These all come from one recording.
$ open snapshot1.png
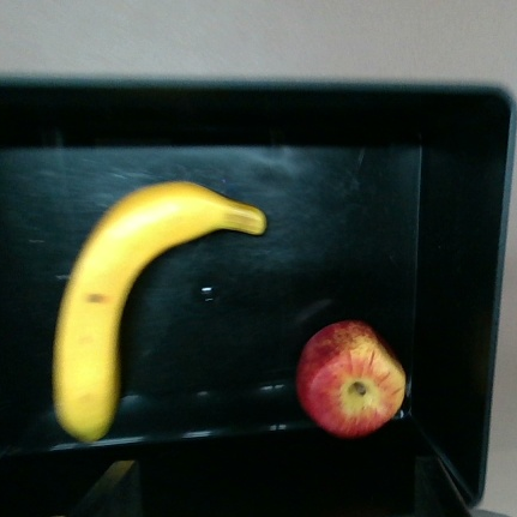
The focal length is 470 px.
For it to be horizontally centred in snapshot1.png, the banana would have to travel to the right.
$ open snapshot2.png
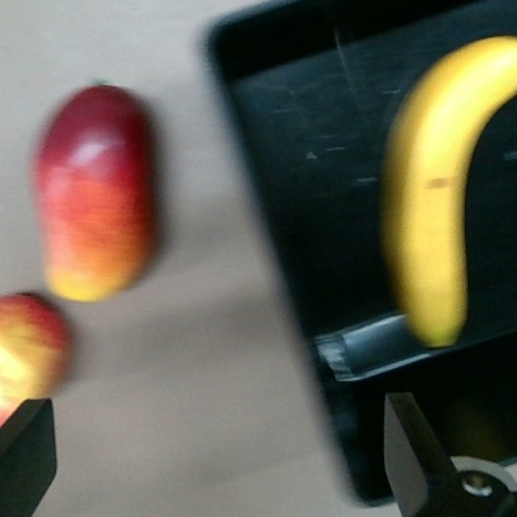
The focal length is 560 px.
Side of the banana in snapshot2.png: right.
